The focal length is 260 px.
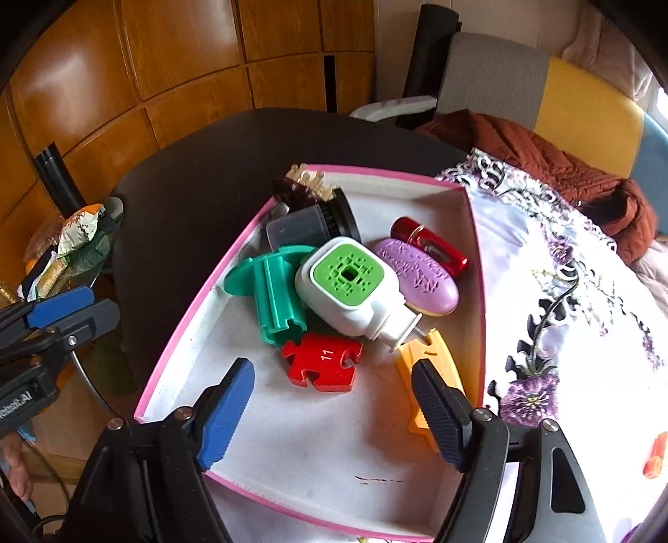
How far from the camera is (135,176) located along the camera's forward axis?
442mm

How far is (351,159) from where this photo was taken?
33.6cm

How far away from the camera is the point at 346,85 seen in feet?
3.008

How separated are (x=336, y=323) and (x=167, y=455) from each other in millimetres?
110

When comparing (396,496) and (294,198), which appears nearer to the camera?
(396,496)

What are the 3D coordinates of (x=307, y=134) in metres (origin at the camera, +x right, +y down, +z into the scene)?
(-0.046, -0.297, 0.417)

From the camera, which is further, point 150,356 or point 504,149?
point 504,149

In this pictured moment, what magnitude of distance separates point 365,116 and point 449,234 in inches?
20.62

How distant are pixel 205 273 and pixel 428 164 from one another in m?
0.326

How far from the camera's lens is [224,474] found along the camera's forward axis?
117mm

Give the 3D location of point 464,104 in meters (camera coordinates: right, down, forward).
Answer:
(0.466, -0.665, 0.637)

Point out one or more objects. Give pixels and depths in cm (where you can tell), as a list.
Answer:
- flowered cloth (555, 293)
- purple soap (422, 276): 16.3 cm
- pink-rimmed box (188, 322): 15.6 cm
- teal holder (272, 293): 15.2 cm

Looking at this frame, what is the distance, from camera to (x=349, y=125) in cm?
43.7

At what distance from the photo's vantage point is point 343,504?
10.6 cm

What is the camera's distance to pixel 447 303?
0.156m

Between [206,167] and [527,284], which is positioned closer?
[527,284]

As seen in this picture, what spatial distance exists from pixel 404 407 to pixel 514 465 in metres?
0.093

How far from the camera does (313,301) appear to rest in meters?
0.148
